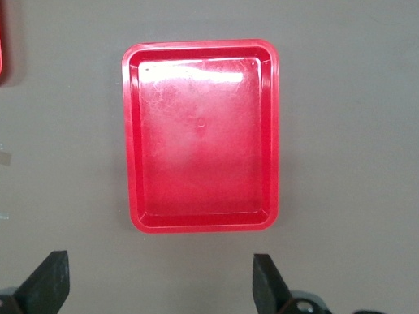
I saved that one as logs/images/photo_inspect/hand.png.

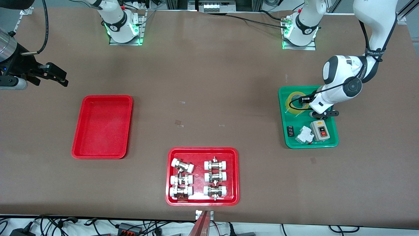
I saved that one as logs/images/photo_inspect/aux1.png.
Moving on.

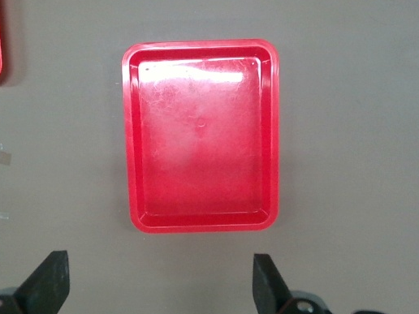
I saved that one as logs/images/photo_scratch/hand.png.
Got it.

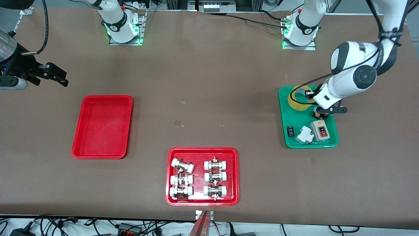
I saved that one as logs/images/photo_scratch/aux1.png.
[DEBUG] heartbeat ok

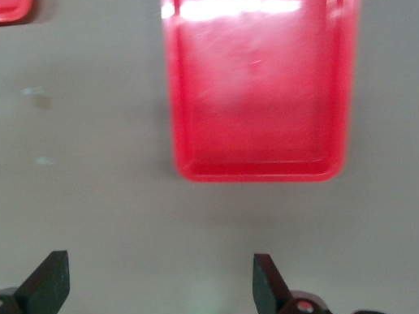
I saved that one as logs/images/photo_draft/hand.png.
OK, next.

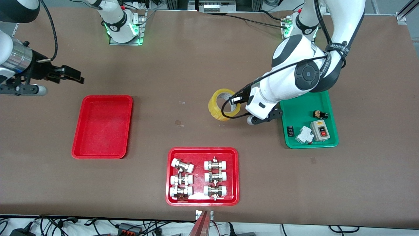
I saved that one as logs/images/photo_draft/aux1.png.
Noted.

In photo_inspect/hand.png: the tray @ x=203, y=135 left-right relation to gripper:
right
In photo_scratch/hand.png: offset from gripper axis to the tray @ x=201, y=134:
right by 44 mm; up by 32 mm
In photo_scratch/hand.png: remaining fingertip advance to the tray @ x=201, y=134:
409 mm
